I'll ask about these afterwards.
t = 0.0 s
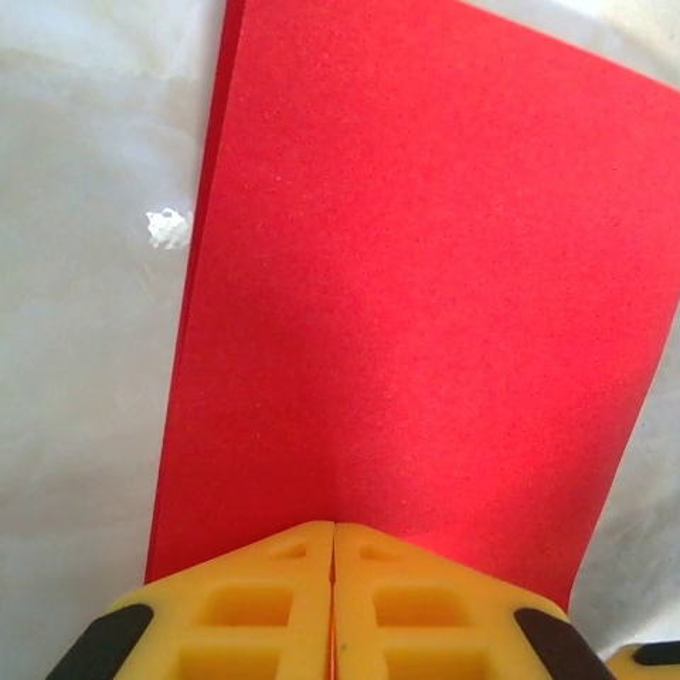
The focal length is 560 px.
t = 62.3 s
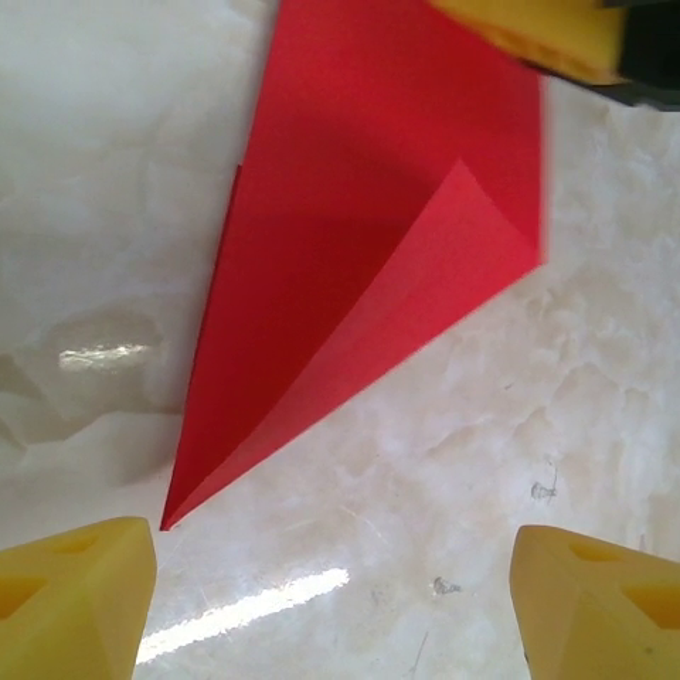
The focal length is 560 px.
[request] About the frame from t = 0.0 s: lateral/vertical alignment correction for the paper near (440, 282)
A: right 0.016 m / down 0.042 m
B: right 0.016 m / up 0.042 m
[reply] B
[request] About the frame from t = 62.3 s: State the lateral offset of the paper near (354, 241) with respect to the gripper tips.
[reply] Right 0.005 m
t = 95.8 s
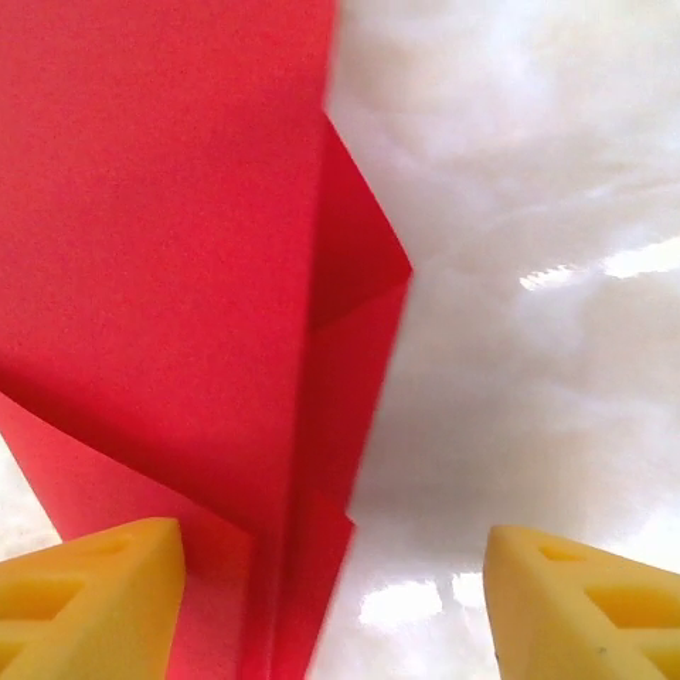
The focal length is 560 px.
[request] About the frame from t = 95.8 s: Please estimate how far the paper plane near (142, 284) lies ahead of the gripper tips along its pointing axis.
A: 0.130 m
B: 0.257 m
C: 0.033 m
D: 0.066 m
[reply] C
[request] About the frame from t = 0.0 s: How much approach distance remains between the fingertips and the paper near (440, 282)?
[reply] 0.014 m
